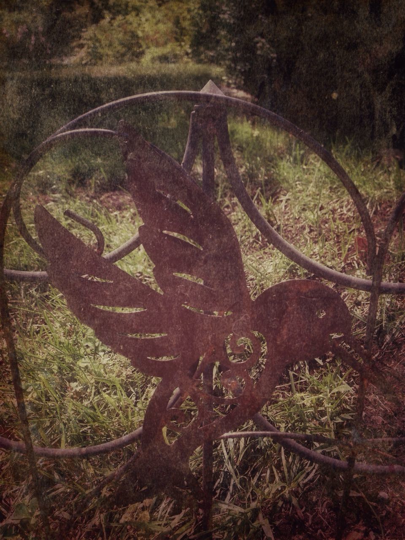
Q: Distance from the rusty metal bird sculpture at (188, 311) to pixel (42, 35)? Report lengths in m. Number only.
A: 0.376
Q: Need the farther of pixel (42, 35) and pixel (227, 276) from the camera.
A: pixel (42, 35)
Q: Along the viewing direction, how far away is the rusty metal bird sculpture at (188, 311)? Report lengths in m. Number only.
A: 0.574
